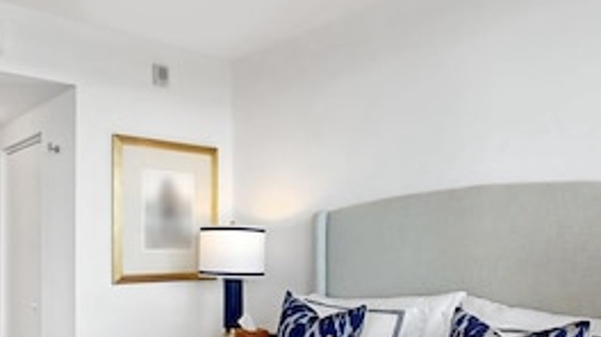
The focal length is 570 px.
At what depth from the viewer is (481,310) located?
2.37 metres

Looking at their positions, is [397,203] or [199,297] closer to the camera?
[397,203]

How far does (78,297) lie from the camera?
312 cm

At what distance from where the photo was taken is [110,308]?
10.7 ft

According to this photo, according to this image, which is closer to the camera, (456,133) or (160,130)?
(456,133)

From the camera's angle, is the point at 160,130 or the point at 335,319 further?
the point at 160,130

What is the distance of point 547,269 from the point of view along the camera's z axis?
2395 millimetres

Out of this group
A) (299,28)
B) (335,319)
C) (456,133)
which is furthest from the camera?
(299,28)

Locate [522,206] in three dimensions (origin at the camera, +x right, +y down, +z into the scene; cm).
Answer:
(87, 17, 253)

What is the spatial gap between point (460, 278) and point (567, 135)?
28.0 inches

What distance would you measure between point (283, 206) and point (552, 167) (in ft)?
5.16

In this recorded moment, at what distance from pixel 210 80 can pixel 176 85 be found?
0.95 feet

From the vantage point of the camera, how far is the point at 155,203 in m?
3.56

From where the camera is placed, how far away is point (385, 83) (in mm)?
3194

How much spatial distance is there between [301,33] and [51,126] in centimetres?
168

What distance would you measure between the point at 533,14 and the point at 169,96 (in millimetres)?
2093

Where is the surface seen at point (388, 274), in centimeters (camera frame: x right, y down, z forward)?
(41, 54, 290)

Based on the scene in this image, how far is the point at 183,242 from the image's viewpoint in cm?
369

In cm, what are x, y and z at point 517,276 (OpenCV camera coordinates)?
(85, 45, 246)

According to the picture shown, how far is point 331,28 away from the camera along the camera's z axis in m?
3.52

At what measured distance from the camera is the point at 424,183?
2.96 meters

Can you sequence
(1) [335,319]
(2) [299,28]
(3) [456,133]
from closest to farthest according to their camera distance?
(1) [335,319] < (3) [456,133] < (2) [299,28]

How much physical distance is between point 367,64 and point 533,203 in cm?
120
